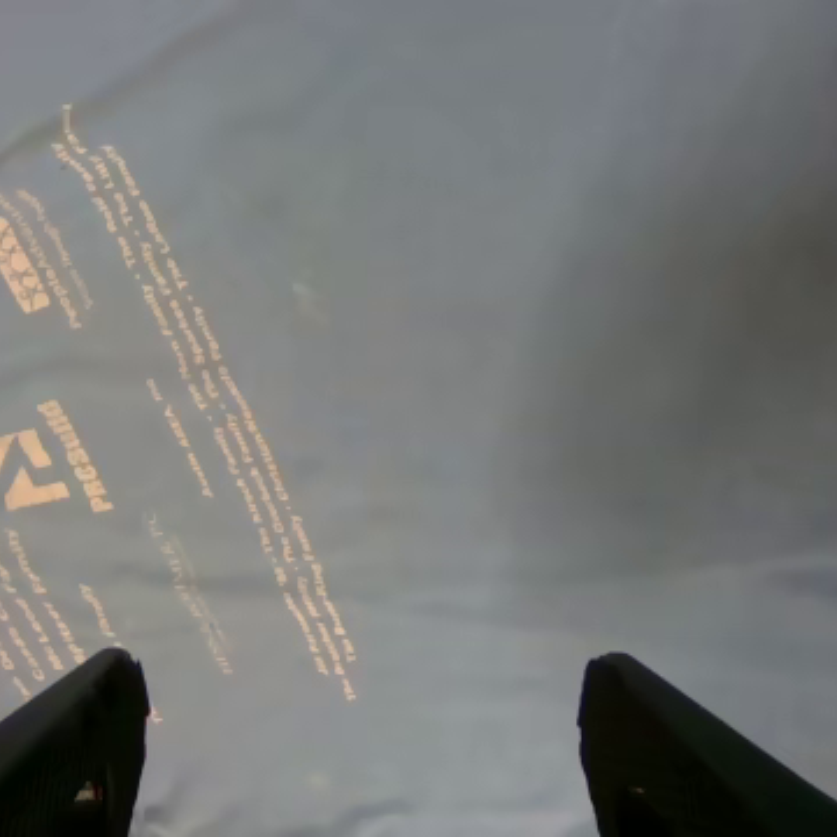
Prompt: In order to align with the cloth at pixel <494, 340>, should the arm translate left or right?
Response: right

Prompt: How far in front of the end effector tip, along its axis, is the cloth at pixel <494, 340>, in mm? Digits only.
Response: 161

